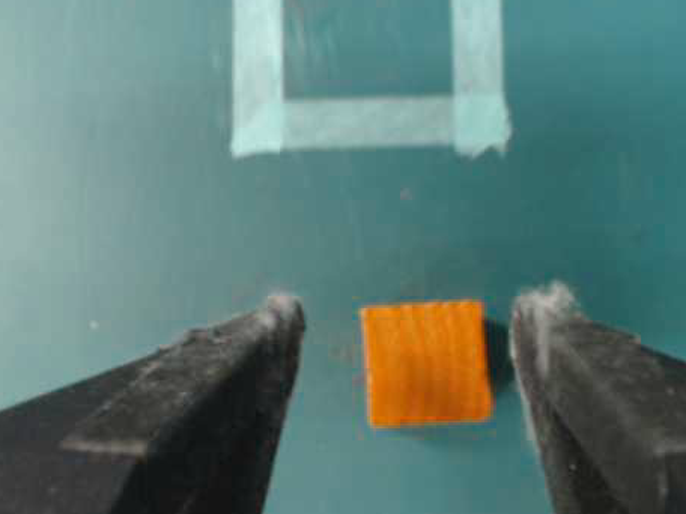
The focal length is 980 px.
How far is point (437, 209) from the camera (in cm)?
22.9
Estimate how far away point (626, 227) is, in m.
0.228
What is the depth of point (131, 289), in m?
0.225
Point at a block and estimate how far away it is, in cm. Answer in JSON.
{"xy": [424, 364], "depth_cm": 19.2}
